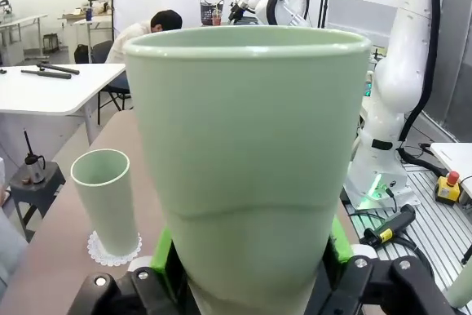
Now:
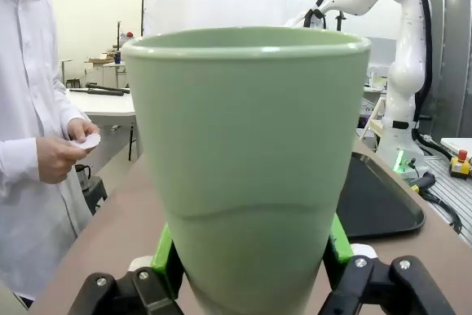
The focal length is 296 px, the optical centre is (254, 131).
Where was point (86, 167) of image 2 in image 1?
[39, 158]
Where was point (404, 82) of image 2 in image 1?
[394, 95]
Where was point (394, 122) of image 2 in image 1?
[375, 141]
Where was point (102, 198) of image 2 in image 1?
[60, 185]
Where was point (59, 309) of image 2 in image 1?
out of view
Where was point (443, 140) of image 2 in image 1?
[433, 147]
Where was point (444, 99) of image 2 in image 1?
[437, 68]
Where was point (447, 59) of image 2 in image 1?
[443, 26]
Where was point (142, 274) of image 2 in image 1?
on the gripper
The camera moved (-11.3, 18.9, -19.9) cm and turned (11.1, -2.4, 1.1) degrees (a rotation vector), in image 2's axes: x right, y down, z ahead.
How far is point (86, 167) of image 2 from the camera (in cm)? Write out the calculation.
In image 1: (39, 158)
Lens distortion: too large to triangulate
Depth by eye ≈ 136.8 cm
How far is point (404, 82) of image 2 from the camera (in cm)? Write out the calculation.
In image 1: (394, 95)
Lens distortion: too large to triangulate
Depth by eye ≈ 83.1 cm
